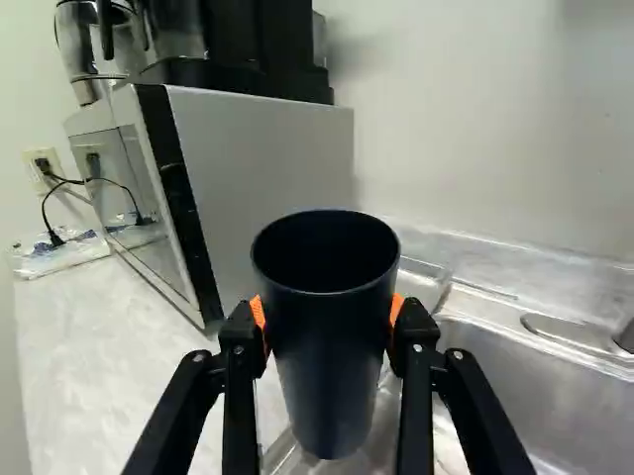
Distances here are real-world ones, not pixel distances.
dist the spot at (x=439, y=21) to the spot at (x=351, y=239): 18.4in
camera-to-spot at (x=443, y=260) distance: 19.2in
straight-line distance the spot at (x=505, y=406) to the spot at (x=152, y=70): 26.3in
camera range to the spot at (x=546, y=349): 12.4in
the spot at (x=505, y=406) camera range: 14.0in
the spot at (x=546, y=349) ↔ the spot at (x=438, y=358) distance: 12.7in
sensor-to-spot at (x=438, y=358) distance: 4.8in
extra camera distance the spot at (x=439, y=21) compared to the spot at (x=152, y=70): 4.5in
